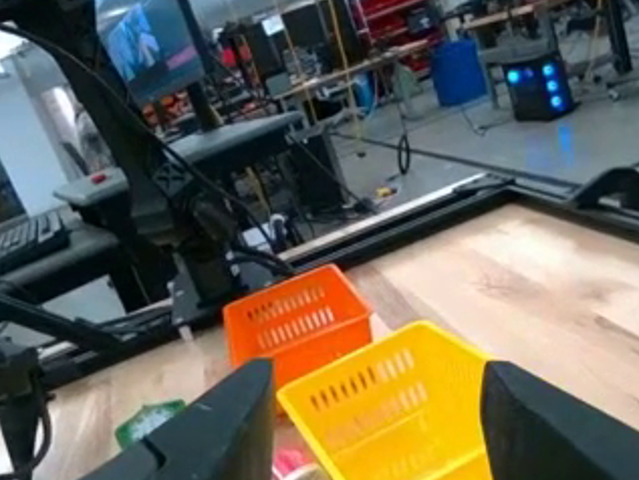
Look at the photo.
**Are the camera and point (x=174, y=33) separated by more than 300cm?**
no

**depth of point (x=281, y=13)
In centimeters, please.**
414.3cm

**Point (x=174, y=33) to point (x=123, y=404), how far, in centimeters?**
74.5cm

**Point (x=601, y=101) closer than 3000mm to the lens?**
no

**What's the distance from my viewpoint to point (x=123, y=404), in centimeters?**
63.1cm

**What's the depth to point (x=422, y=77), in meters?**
4.834m

